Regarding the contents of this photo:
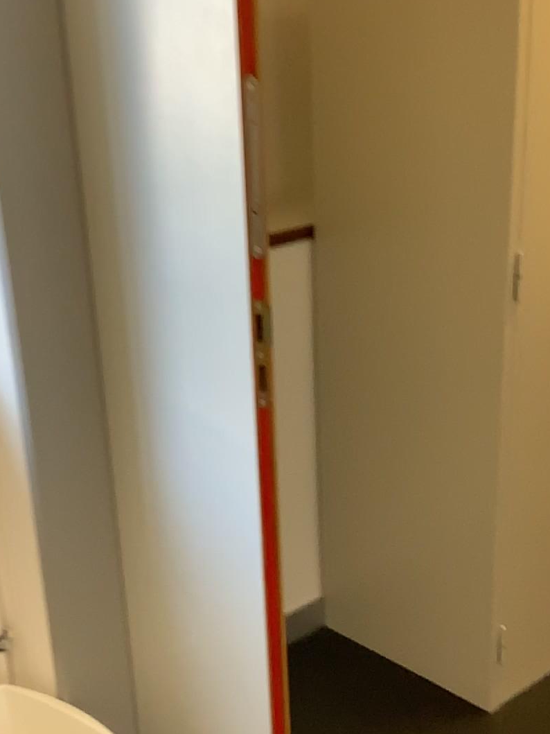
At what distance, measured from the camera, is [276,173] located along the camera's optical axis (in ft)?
8.69

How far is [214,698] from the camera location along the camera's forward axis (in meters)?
1.83

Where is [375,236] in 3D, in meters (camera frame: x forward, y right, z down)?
(2.29, 0.20, -0.27)

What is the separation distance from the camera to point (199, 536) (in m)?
1.75

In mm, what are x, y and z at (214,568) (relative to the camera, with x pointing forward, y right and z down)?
(1738, -96, 319)

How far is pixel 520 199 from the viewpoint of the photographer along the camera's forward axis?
209cm

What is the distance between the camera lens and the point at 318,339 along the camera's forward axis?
8.23 ft

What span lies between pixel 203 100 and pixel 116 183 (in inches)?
10.1

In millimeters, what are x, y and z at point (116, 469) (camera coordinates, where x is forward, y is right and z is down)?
(1874, -272, 175)

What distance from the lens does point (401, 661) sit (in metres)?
2.52

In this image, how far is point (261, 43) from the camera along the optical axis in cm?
256

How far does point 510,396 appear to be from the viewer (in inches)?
87.4

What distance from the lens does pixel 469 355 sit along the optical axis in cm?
219
